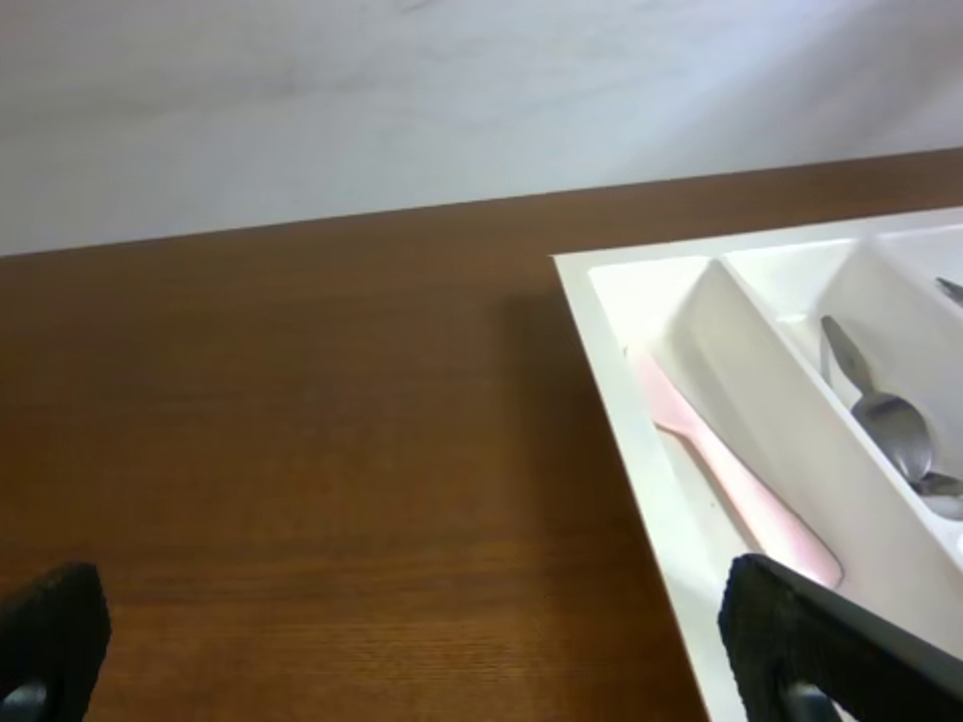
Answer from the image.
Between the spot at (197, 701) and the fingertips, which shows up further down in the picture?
the spot at (197, 701)
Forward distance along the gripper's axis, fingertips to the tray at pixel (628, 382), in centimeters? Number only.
20.4
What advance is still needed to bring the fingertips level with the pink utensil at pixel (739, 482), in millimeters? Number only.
177
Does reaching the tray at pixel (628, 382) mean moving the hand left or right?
right
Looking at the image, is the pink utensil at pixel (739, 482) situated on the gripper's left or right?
right
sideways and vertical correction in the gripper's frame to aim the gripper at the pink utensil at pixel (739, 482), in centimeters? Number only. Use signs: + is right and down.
[15.0, 11.1]
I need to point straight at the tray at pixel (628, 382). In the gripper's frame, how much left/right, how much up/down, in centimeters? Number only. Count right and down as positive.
[10.0, 7.3]
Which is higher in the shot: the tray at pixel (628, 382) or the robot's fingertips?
the tray at pixel (628, 382)
